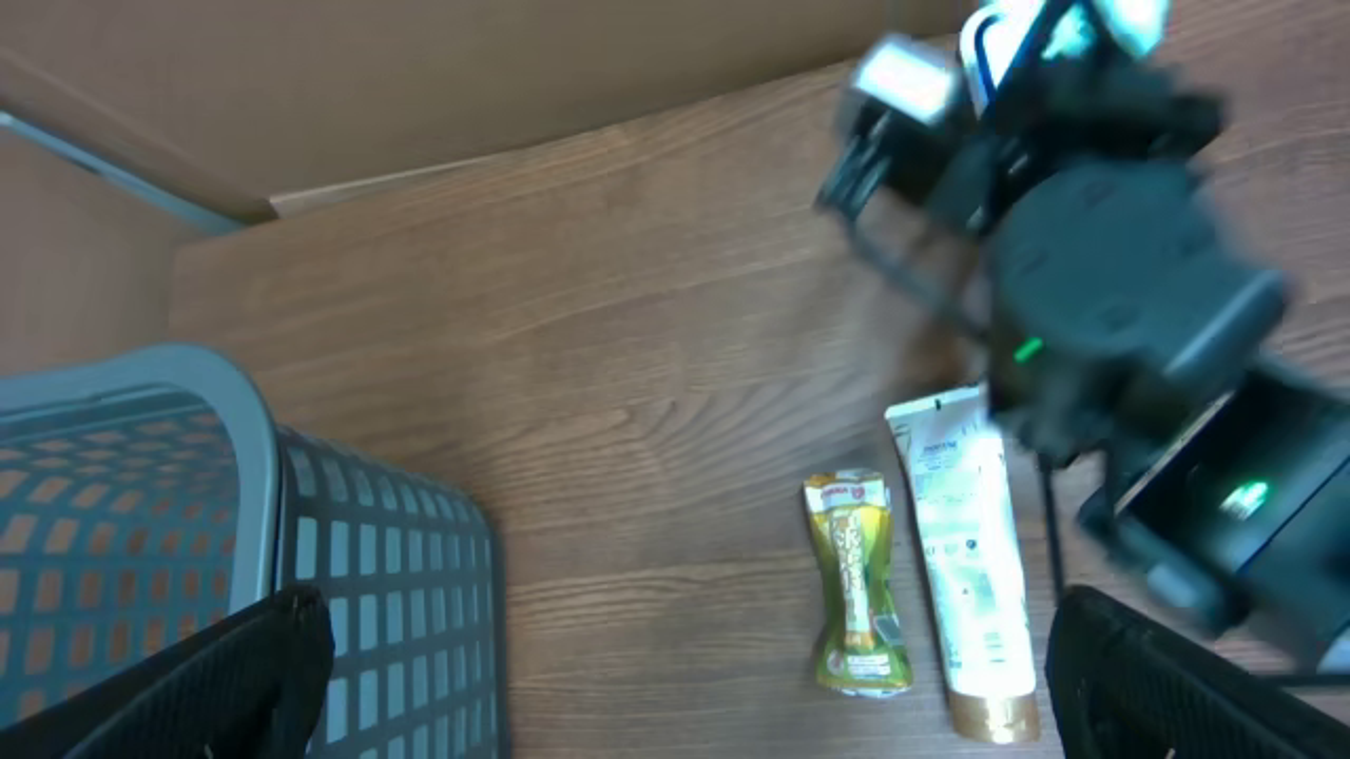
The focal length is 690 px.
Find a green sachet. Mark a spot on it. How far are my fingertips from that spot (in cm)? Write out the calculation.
Where the fingertips would meet: at (671, 623), depth ≈ 9.5 cm
Green sachet: at (857, 587), depth ≈ 40.7 cm
Forward = object depth - fingertip depth = 40.7 - 9.5 = 31.2 cm
Right of the fingertips ≈ 10.7 cm
Down from the fingertips ≈ 8.9 cm
Straight-line distance = sqrt(forward^2 + right^2 + down^2) = sqrt(31.2^2 + 10.7^2 + 8.9^2) = 34.2 cm
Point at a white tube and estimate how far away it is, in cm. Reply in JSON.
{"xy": [969, 570], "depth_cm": 41.1}
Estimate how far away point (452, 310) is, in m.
0.599
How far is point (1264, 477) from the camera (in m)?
0.207
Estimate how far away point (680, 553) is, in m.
0.499
